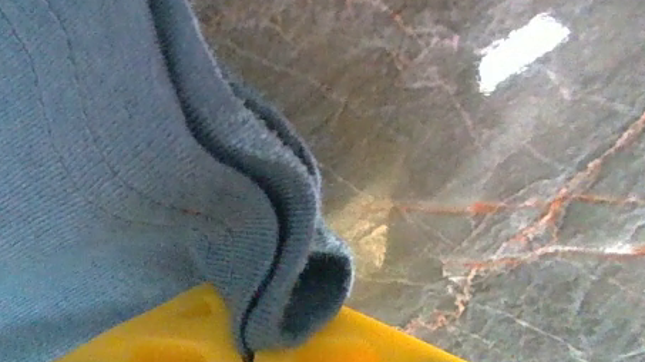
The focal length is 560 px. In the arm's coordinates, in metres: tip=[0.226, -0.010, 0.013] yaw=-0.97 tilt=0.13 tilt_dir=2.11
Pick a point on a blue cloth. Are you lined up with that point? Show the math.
Blue cloth: pixel (30, 160)
Spot straight below the gripper: (256, 305)
Offset right in the image ≈ -0.033 m
Offset up in the image ≈ 0.028 m
Image right, in the arm's axes = (cos(yaw), sin(yaw)) = (cos(-0.97), sin(-0.97)) = (0.565, -0.825)
Image up, in the arm's axes = (-sin(yaw), cos(yaw)) = (0.825, 0.565)
Move = offset right · image right + offset up · image up = -0.033 · (0.565, -0.825) + 0.028 · (0.825, 0.565) = (0.004, 0.043) m
Goal = tip + move = (0.226, -0.010) + (0.004, 0.043) = (0.230, 0.033) m
Distance to move = √(0.004² + 0.043²) = 0.043 m
Lined up (within 0.02 m)? 0.043 ≥ 0.02, so no
